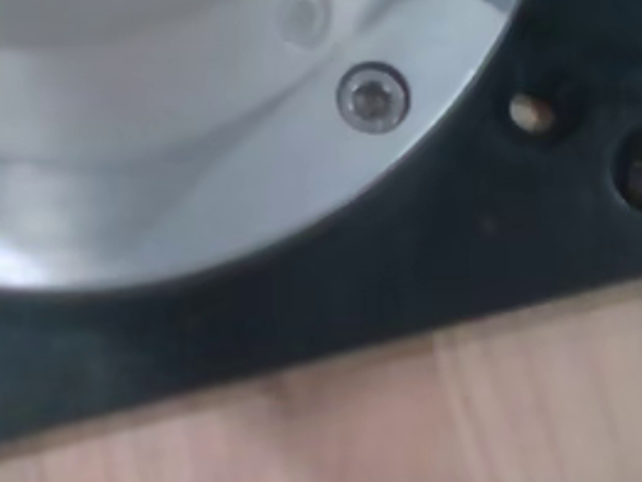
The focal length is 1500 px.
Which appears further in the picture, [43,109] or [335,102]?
[335,102]

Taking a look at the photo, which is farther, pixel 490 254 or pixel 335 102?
pixel 490 254

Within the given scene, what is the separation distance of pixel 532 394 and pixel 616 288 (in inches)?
0.68

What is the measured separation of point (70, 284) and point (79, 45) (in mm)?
59

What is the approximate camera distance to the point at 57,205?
0.156 meters

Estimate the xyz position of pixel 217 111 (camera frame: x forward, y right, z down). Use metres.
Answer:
(0.133, -0.009, -0.011)

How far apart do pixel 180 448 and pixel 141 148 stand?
0.184 feet

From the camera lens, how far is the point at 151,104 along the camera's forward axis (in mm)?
126

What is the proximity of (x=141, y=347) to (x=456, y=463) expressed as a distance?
0.141 feet

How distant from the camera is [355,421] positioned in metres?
0.185

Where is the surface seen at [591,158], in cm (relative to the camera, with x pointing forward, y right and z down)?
(18.8, 3.4, -1.0)

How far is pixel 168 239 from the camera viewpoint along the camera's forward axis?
0.551ft

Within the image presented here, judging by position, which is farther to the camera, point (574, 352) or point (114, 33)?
point (574, 352)

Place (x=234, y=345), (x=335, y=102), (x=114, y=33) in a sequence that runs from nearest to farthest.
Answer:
(x=114, y=33) → (x=335, y=102) → (x=234, y=345)

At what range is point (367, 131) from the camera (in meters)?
0.166

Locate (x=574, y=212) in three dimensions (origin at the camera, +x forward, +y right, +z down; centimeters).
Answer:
(18.6, 3.2, -0.4)

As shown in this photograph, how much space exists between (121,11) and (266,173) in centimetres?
5.4

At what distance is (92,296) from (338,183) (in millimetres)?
30

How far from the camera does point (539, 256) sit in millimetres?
185

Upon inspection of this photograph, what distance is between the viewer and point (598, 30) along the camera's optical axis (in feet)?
0.581

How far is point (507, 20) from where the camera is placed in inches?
6.86

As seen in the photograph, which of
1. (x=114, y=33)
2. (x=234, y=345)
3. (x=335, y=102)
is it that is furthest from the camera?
(x=234, y=345)

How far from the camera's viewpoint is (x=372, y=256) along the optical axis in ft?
0.559
